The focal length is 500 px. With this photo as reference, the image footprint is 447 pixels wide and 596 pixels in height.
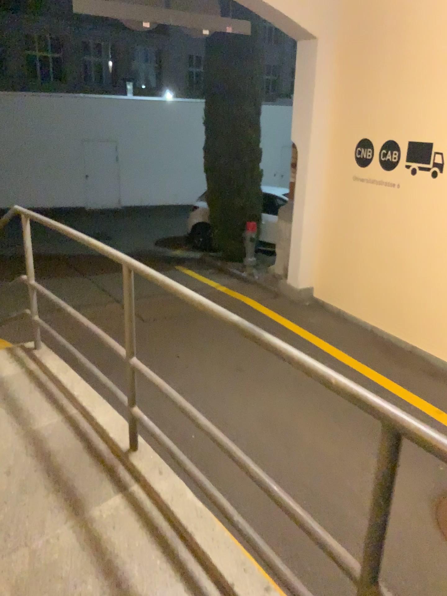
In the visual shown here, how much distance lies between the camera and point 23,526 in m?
1.90

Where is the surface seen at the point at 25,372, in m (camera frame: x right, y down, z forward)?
(-1.19, 0.49, 3.02)

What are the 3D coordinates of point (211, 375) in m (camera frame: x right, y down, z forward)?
(-0.11, 0.82, 4.92)

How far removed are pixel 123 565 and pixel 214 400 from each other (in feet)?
9.25

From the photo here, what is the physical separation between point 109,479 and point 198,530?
1.56ft

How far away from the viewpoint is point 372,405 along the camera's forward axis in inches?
40.7

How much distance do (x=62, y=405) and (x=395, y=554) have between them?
85.3 inches

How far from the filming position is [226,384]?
476 cm

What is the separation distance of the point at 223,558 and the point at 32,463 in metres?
0.98

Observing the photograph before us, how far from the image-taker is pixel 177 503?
2037 mm

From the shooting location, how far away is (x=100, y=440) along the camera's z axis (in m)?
2.40

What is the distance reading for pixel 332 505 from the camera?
3.23 metres

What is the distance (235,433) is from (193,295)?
107 inches

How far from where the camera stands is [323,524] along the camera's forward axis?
3041 mm

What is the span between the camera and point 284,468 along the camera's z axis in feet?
11.9

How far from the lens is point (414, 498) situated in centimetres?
349

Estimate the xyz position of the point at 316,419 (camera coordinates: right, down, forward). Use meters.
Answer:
(0.79, 1.07, 4.18)
